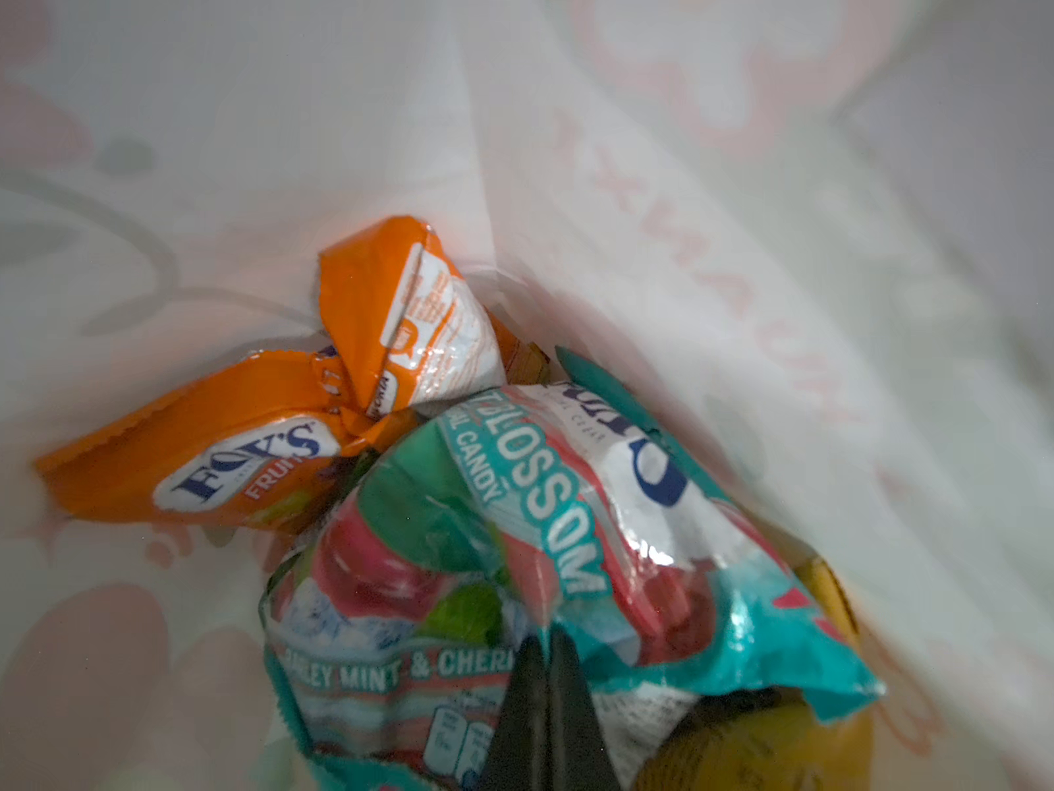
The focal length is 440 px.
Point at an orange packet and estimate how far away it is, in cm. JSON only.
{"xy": [230, 454], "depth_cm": 10.6}
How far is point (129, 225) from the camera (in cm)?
6.9
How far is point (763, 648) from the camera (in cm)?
8.6
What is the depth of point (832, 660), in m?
0.086
